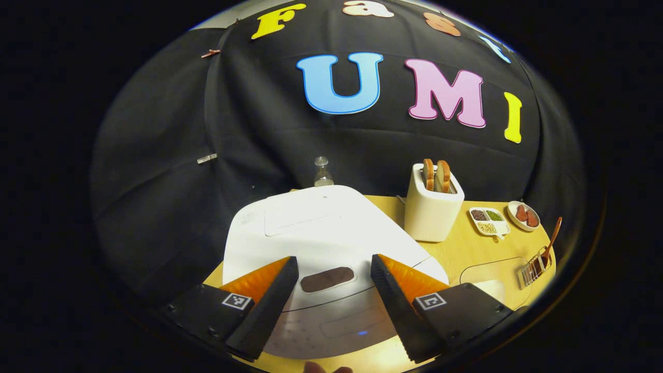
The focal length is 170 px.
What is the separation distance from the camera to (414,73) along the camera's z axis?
15.89 inches

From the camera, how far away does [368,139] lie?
585 mm

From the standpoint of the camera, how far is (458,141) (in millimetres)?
473

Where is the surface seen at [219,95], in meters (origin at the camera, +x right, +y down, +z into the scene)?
(-0.552, -0.522, 0.535)

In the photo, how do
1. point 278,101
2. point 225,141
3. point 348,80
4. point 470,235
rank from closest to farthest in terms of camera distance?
point 470,235 < point 348,80 < point 278,101 < point 225,141

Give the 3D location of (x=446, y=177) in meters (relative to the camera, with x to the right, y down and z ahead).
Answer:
(0.263, -0.033, 0.319)

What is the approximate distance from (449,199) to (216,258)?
3.419 feet

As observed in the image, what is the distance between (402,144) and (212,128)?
2.816ft

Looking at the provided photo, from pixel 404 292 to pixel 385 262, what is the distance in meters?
0.050

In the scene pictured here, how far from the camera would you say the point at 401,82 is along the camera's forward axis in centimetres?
44.2

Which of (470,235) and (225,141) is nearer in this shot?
(470,235)

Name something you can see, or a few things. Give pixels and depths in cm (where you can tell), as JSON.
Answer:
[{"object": "small clear bottle", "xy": [321, 173]}, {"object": "light wooden desk", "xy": [466, 249], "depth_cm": 30.0}, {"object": "closed white rice cooker", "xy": [316, 233]}, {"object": "dark oblong lid button", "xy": [327, 278]}]

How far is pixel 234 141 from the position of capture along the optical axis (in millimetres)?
658

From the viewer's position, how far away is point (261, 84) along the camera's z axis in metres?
0.519

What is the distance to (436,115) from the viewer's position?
465mm

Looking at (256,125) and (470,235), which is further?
(256,125)

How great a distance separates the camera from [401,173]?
0.619 m

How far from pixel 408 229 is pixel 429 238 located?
0.063 meters
